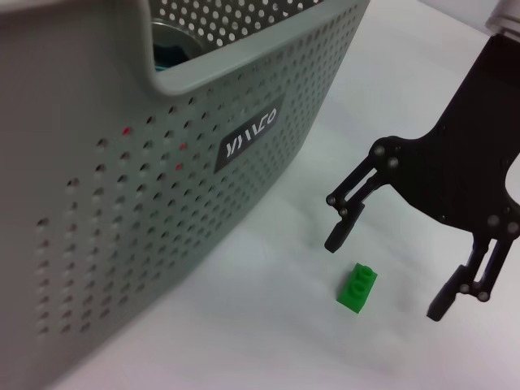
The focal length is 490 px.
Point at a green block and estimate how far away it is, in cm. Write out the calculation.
Pixel: (357, 287)
Edge pixels: (346, 282), (369, 293)
Size in pixels = sqrt((369 - 346)**2 + (293 - 282)**2) = 25 px
Actual size ~ 1.5 cm
Distance = focal length * actual size / size in pixels = 490 * 1.5 / 25 = 29.4 cm
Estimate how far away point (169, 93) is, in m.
0.143
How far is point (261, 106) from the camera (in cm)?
22.8
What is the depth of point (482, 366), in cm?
30.5
